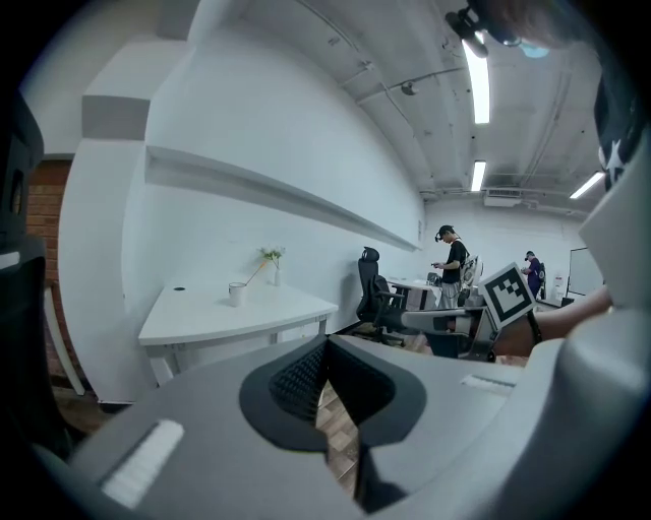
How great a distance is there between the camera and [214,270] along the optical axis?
84.7 cm

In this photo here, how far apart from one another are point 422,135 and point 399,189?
3.823ft

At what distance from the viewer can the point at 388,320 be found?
1.439m

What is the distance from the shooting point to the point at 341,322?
6.066 ft

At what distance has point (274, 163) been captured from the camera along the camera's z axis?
0.908 metres

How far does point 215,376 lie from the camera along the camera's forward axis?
2.01 inches

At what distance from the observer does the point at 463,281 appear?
154.8 cm

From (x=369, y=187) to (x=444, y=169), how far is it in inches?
111.44

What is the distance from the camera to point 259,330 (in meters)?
0.500

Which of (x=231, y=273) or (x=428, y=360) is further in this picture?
(x=231, y=273)

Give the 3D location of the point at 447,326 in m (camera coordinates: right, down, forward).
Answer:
(0.166, 0.093, 0.169)

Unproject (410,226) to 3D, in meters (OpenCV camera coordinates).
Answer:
(1.906, -0.731, 3.178)

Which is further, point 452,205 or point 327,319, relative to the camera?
point 452,205

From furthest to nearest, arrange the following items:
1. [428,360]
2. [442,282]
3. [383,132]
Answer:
1. [383,132]
2. [442,282]
3. [428,360]

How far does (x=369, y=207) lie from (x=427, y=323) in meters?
1.843

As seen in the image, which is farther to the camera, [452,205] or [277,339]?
[452,205]

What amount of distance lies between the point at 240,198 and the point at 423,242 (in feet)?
16.930

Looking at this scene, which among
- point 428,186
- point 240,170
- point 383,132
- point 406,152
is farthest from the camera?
point 428,186

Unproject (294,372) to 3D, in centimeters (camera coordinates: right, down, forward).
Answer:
(-1.7, 6.0, 7.0)

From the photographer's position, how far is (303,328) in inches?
56.04

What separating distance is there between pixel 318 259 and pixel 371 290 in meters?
0.663

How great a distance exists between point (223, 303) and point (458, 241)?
2.450 m

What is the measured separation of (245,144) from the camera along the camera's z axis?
751mm
